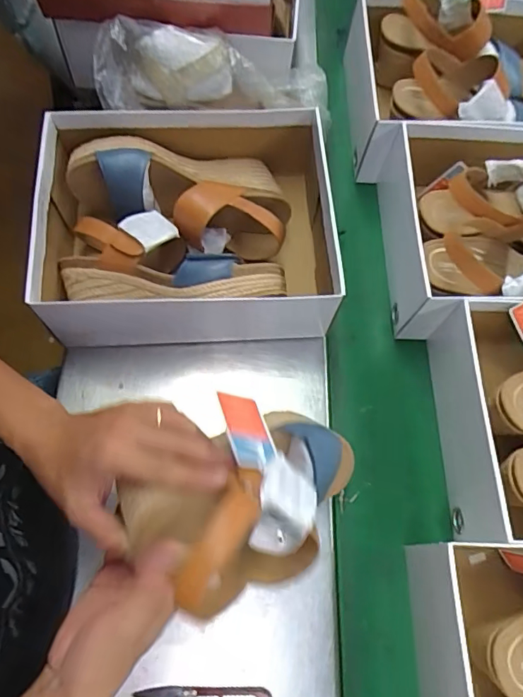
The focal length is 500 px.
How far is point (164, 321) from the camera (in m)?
0.494
